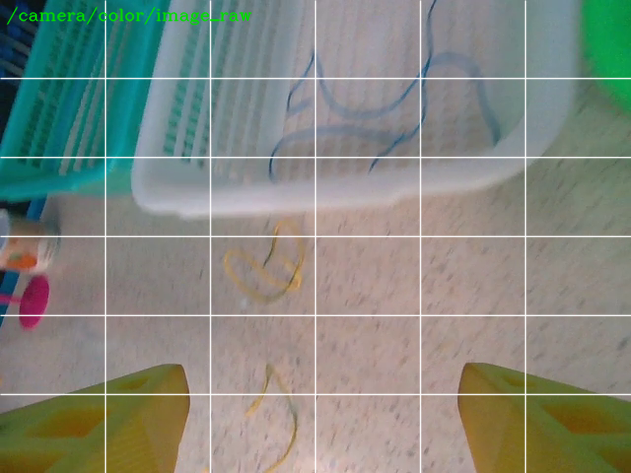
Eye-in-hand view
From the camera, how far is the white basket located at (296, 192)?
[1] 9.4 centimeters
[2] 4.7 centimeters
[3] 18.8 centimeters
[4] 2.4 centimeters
3
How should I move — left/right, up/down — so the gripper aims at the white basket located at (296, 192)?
1.2 centimeters to the left, 1.0 centimeters up
